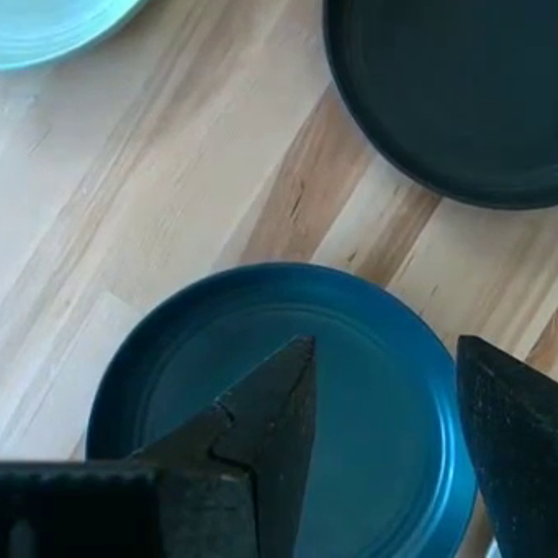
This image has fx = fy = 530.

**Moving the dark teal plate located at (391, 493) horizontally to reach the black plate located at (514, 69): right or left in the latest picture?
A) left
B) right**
B

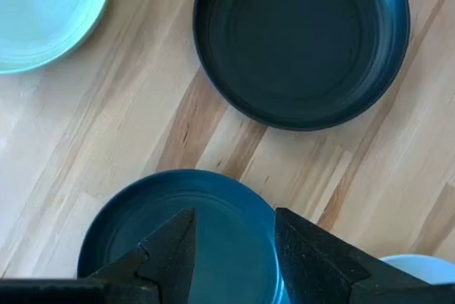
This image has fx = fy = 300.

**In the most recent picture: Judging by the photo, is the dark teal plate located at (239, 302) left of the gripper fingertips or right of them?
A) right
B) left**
A

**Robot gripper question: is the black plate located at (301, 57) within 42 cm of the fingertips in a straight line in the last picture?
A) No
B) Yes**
B

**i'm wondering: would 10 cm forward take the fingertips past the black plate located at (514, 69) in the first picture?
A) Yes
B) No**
B

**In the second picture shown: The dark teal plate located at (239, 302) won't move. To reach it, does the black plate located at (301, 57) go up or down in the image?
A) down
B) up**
A

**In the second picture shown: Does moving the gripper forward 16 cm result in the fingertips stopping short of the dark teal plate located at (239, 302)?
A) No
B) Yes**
A

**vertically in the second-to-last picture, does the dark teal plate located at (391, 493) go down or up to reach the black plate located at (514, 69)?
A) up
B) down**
A

